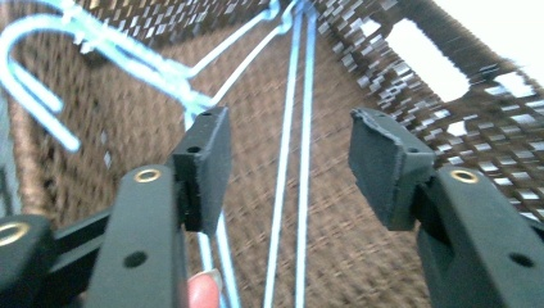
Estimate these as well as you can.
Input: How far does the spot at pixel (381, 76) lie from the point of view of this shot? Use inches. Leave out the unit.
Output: 10.2
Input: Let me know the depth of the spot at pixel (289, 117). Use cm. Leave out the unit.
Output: 26.8
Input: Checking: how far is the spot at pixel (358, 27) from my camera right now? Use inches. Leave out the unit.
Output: 10.4
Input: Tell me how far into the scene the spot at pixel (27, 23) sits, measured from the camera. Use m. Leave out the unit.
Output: 0.172
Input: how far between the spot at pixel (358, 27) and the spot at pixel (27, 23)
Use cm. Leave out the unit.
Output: 25.4
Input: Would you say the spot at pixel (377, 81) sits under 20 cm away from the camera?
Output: no
